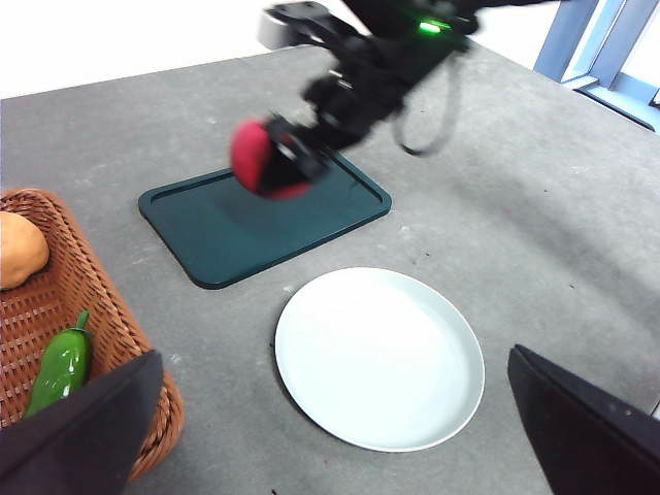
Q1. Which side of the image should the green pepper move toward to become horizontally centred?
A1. right

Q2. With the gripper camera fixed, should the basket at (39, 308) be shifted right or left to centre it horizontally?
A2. right

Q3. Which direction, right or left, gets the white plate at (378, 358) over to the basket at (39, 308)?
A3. left

